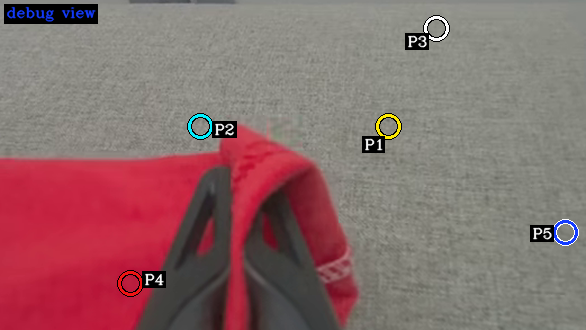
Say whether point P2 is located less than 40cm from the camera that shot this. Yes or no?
Yes.
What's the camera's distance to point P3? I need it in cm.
24.8cm.
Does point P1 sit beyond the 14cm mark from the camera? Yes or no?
Yes.
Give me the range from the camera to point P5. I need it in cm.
16.0cm.
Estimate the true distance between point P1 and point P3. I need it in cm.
7.6cm.
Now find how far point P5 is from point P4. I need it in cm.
11.8cm.
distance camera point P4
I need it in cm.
14.2cm.
